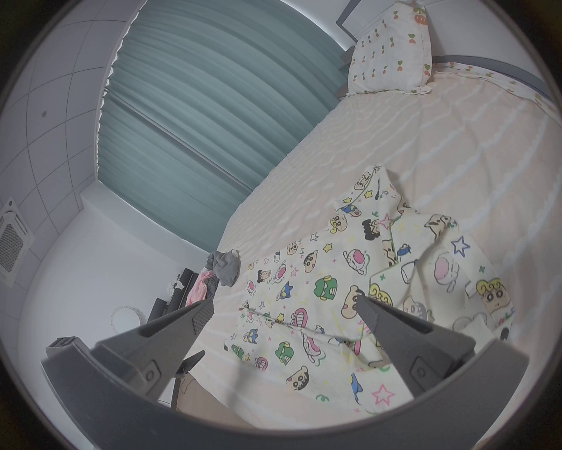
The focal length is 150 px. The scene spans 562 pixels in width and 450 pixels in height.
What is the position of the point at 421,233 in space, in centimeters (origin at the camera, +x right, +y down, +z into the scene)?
(17.5, 1.0, 14.7)

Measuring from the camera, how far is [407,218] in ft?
0.58

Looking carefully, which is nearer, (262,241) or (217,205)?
(262,241)

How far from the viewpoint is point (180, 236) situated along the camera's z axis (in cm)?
234.6

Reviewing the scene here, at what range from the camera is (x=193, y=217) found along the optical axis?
2.06m

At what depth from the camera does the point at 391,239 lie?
18.0cm

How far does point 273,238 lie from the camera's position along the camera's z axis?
54.6 centimetres

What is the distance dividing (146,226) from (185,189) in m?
1.12

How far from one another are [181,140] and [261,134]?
2.959 feet

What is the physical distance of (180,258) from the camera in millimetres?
2218

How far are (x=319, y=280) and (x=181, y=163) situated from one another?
1945 mm

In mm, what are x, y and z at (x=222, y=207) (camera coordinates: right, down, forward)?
(-774, -240, 1935)

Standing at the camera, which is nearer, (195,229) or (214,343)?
(214,343)

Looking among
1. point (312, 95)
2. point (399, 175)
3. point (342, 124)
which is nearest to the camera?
point (399, 175)

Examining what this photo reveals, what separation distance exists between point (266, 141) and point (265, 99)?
40.3 cm

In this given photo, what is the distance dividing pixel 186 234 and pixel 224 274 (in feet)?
7.01

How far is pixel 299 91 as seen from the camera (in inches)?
41.97

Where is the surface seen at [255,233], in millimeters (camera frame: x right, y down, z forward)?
(-126, 42, 746)

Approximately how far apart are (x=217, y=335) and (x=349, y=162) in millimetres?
771

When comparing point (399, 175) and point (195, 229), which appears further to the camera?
point (195, 229)

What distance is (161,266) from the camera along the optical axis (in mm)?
2087

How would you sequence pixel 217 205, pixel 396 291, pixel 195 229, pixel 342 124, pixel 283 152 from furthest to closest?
pixel 195 229, pixel 217 205, pixel 283 152, pixel 342 124, pixel 396 291

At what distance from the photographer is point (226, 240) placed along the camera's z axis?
1239mm
